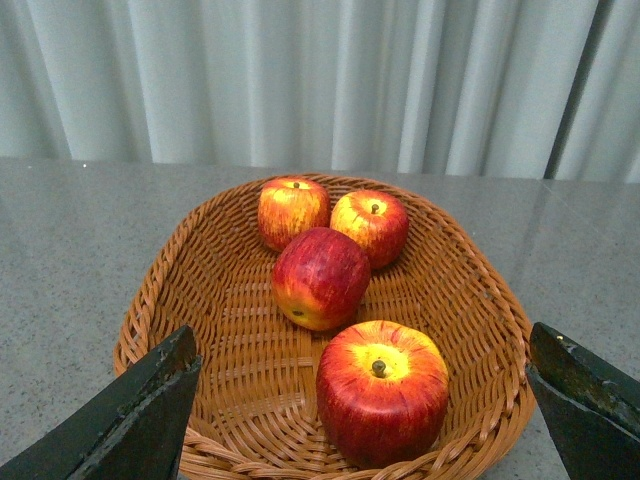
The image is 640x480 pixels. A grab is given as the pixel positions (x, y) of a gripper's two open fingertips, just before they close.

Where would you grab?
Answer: [[259, 276], [384, 283]]

